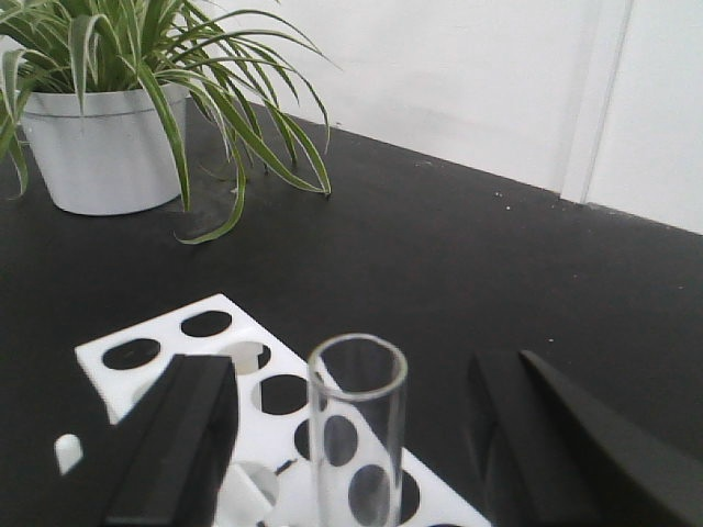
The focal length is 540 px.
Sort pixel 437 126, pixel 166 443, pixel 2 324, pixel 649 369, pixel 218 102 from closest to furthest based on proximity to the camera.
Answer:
pixel 166 443, pixel 649 369, pixel 2 324, pixel 218 102, pixel 437 126

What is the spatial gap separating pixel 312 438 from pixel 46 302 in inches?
15.51

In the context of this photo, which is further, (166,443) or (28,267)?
(28,267)

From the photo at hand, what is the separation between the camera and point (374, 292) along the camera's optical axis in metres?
0.46

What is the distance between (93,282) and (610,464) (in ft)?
1.51

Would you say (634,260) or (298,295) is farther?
(634,260)

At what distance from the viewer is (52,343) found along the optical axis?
1.265 ft

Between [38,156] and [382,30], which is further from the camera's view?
[382,30]

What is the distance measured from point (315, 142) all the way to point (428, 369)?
538mm

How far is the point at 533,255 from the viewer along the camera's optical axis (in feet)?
1.72

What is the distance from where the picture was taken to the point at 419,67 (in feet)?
2.47

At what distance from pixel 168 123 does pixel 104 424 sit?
217mm

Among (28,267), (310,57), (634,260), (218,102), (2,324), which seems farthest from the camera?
(310,57)

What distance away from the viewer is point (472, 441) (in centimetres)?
10.9

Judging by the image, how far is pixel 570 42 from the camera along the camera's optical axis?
0.60 m

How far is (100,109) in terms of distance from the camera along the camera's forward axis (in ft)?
1.68

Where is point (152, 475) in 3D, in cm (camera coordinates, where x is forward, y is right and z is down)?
(7.8, -2.8, 3.3)

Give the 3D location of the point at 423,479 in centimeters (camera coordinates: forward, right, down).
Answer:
(18.1, 2.4, 7.8)

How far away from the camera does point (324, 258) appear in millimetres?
508

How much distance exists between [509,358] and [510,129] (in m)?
0.63

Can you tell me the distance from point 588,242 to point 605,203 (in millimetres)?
108

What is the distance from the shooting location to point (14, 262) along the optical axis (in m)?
0.49

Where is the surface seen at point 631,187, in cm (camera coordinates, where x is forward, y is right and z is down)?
(60.7, 31.0, -6.5)
